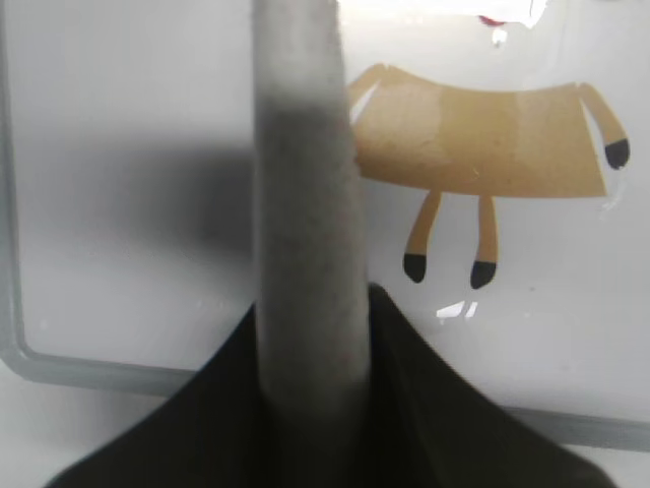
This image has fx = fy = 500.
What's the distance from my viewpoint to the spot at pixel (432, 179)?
0.111 m or so.
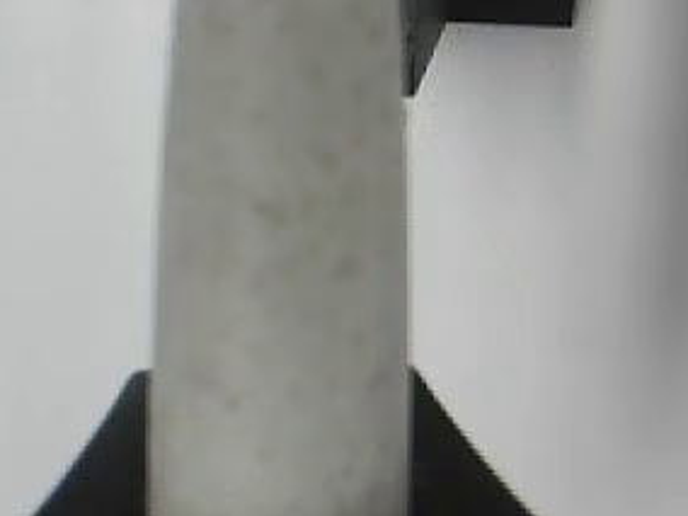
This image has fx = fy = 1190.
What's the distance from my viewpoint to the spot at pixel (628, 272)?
0.303 m or so.
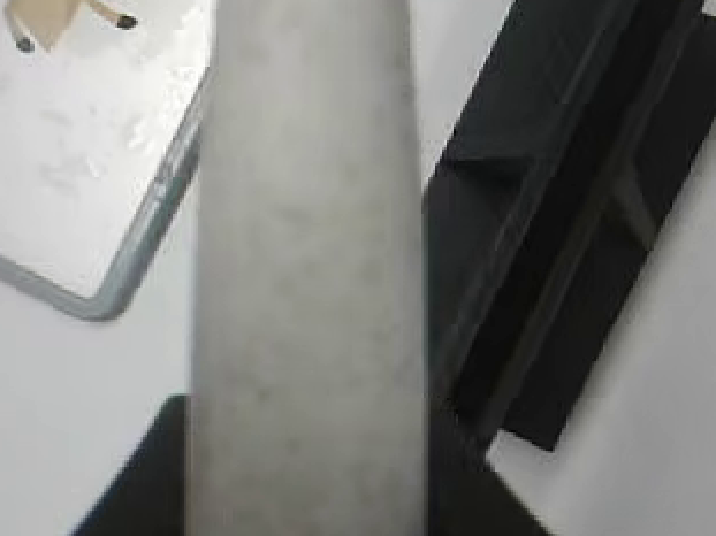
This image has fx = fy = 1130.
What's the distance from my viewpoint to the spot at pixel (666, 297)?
0.390 m or so.
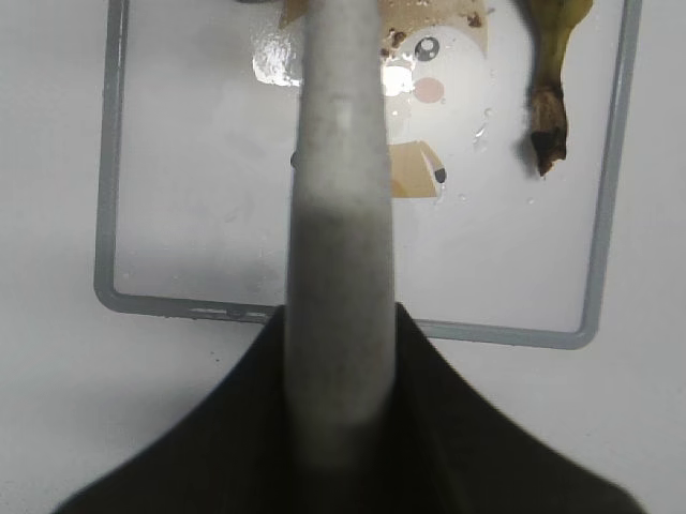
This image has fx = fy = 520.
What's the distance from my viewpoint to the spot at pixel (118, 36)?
0.219 m or so.
